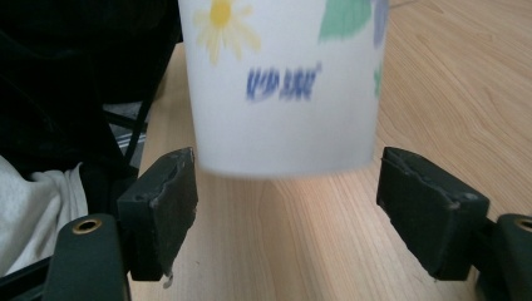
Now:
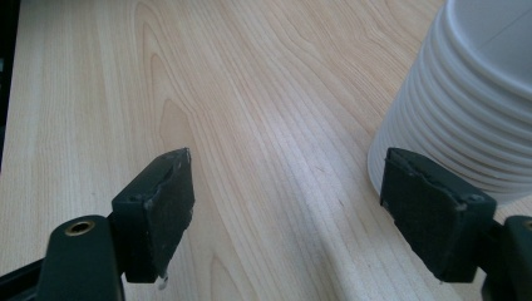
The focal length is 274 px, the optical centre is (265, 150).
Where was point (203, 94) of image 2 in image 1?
[300, 179]
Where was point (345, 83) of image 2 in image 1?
hidden
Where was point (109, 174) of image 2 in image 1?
[213, 247]
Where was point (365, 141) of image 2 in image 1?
hidden
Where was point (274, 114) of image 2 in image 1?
[368, 209]
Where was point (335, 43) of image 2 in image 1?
[433, 139]
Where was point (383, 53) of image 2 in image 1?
[489, 155]
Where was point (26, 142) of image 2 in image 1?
hidden
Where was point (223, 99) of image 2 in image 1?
[318, 187]
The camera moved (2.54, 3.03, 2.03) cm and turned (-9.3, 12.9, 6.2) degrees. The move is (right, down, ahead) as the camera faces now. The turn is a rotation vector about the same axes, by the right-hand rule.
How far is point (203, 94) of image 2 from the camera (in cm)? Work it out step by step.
Same point in image 1: (300, 179)
Lens distortion: small
Corrected for the turn = (300, 179) rotated by (9.3, -12.9, -6.2) degrees = (239, 134)
Shift in y = 134 - 94 = 40 px
Pixels from centre = 134 - 150 = -16 px
Depth = (focal length * move down - pixels from centre * move ahead) / shift = (274 * 3.03 - (-16) * 2.03) / 40 = (830.22 - (-32.48)) / 40 = 862.7 / 40 = 21.6 cm
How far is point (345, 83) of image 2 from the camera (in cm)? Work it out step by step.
Same point in image 1: hidden, so can't triangulate
Depth: about 21.0 cm
